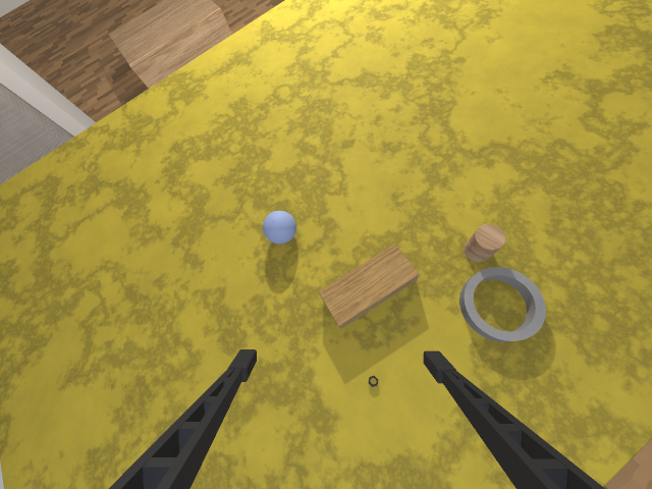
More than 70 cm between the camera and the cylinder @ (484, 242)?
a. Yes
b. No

b.

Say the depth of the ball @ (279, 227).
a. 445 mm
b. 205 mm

a.

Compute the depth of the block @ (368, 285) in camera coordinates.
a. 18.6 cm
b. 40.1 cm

b.

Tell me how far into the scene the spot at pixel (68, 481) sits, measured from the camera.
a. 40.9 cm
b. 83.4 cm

a.

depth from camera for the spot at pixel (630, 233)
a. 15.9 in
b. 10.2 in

a.

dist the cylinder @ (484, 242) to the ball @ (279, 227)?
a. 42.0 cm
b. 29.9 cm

b.

